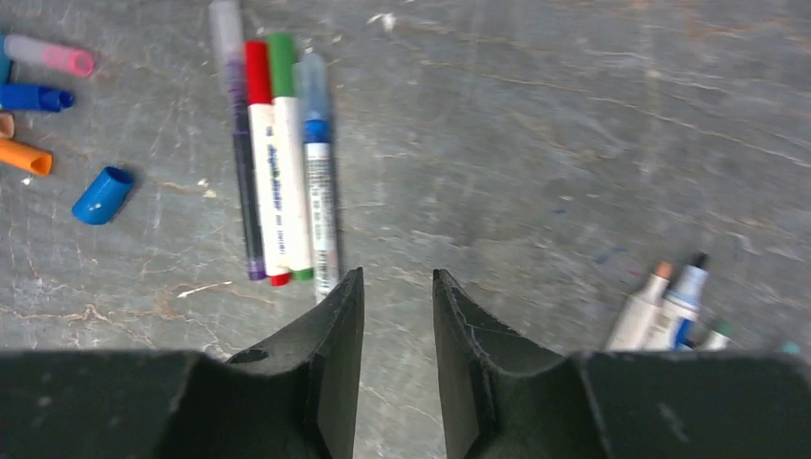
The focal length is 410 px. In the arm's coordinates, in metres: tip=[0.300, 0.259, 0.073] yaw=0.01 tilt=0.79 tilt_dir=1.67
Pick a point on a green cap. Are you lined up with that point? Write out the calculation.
Green cap: pixel (279, 40)
Going straight down, the gripper lands at: (412, 250)
Gap right in the image ≈ -0.063 m
Gap up in the image ≈ 0.103 m
Image right, in the arm's axes = (cos(yaw), sin(yaw)) = (cos(0.01), sin(0.01)) = (1.000, 0.010)
Image up, in the arm's axes = (-sin(yaw), cos(yaw)) = (-0.010, 1.000)
Move = gap right · image right + gap up · image up = -0.063 · (1.000, 0.010) + 0.103 · (-0.010, 1.000) = (-0.064, 0.102) m
Goal = tip + move = (0.300, 0.259) + (-0.064, 0.102) = (0.236, 0.361) m
Distance to move = √((-0.064)² + 0.102²) = 0.120 m
Lined up (within 0.02 m)? 0.120 ≥ 0.02, so no
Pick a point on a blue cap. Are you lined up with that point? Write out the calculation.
Blue cap: pixel (97, 206)
Going straight down, the gripper lands at: (412, 250)
Gap right in the image ≈ -0.165 m
Gap up in the image ≈ 0.023 m
Image right, in the arm's axes = (cos(yaw), sin(yaw)) = (cos(0.01), sin(0.01)) = (1.000, 0.010)
Image up, in the arm's axes = (-sin(yaw), cos(yaw)) = (-0.010, 1.000)
Move = gap right · image right + gap up · image up = -0.165 · (1.000, 0.010) + 0.023 · (-0.010, 1.000) = (-0.165, 0.021) m
Goal = tip + move = (0.300, 0.259) + (-0.165, 0.021) = (0.135, 0.280) m
Distance to move = √((-0.165)² + 0.021²) = 0.166 m
Lined up (within 0.02 m)? 0.166 ≥ 0.02, so no
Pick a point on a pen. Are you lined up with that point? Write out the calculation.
Pen: pixel (229, 18)
Going straight down, the gripper lands at: (412, 250)
Gap right in the image ≈ -0.090 m
Gap up in the image ≈ 0.115 m
Image right, in the arm's axes = (cos(yaw), sin(yaw)) = (cos(0.01), sin(0.01)) = (1.000, 0.010)
Image up, in the arm's axes = (-sin(yaw), cos(yaw)) = (-0.010, 1.000)
Move = gap right · image right + gap up · image up = -0.090 · (1.000, 0.010) + 0.115 · (-0.010, 1.000) = (-0.091, 0.114) m
Goal = tip + move = (0.300, 0.259) + (-0.091, 0.114) = (0.209, 0.373) m
Distance to move = √((-0.091)² + 0.114²) = 0.146 m
Lined up (within 0.02 m)? 0.146 ≥ 0.02, so no
